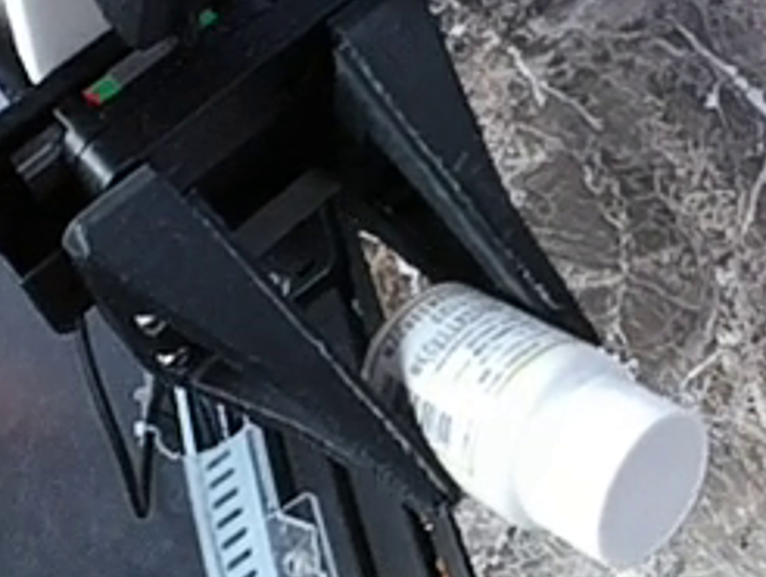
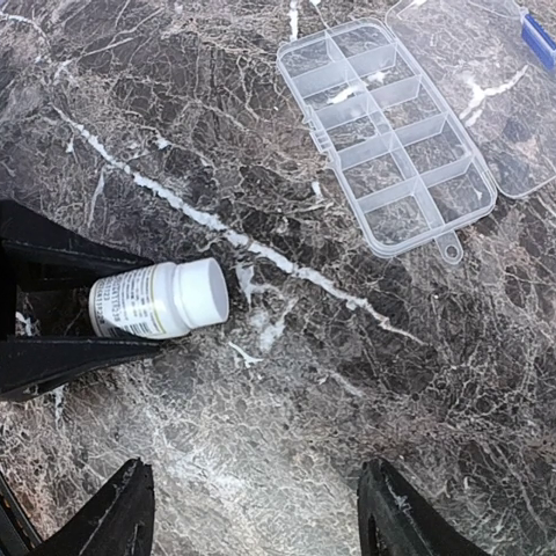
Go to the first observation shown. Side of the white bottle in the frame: right.
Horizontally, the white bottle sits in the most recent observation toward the left.
